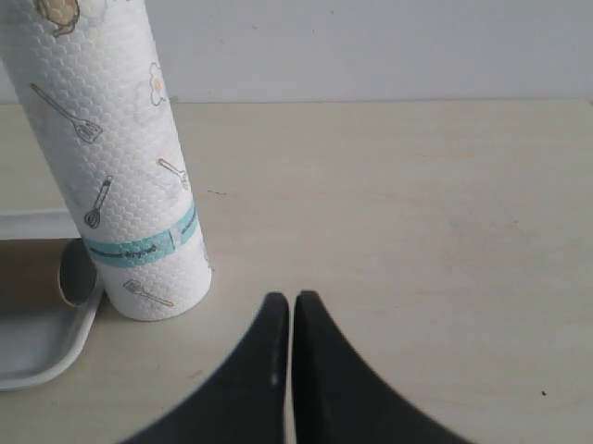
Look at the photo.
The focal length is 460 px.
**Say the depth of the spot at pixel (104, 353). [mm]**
About 324 millimetres from the camera.

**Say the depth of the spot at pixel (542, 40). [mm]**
About 590 millimetres from the camera.

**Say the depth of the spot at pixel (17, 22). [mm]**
About 217 millimetres from the camera.

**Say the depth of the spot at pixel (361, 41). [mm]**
About 609 millimetres from the camera.

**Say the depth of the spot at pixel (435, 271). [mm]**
About 376 millimetres from the camera.

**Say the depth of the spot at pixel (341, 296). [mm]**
About 358 millimetres from the camera.

